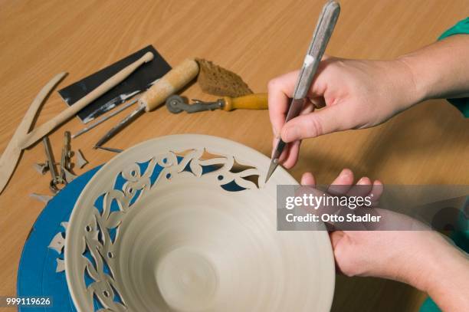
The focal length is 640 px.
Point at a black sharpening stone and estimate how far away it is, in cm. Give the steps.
Pixel: (120, 88)
Opposite edges: (67, 103), (165, 60)
Size in the image = sqrt((165 - 67)^2 + (103 - 60)^2) = 107 px
Real size ≈ 11.8 cm
Distance from the camera = focal length * real size / size in the image = 640 * 11.8 / 107 = 70.6 cm
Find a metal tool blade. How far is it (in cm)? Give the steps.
Pixel: (104, 119)
Opposite edges: (72, 137), (137, 100)
Size in the image = sqrt((137 - 72)^2 + (137 - 100)^2) = 75 px
Real size ≈ 8.0 cm
Distance from the camera = focal length * real size / size in the image = 640 * 8.0 / 75 = 68.3 cm
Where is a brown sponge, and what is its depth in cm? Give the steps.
Pixel: (220, 80)
Opposite edges: (195, 60), (250, 93)
Size in the image = sqrt((250 - 195)^2 + (93 - 60)^2) = 64 px
Real size ≈ 7.0 cm
Distance from the camera = focal length * real size / size in the image = 640 * 7.0 / 64 = 70.0 cm
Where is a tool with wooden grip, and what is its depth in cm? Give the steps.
Pixel: (158, 94)
Opposite edges: (94, 147), (196, 62)
Size in the image = sqrt((196 - 94)^2 + (147 - 62)^2) = 133 px
Real size ≈ 14.3 cm
Distance from the camera = focal length * real size / size in the image = 640 * 14.3 / 133 = 68.8 cm
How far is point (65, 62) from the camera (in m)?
0.704
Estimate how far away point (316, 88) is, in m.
0.580
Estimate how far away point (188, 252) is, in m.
0.587
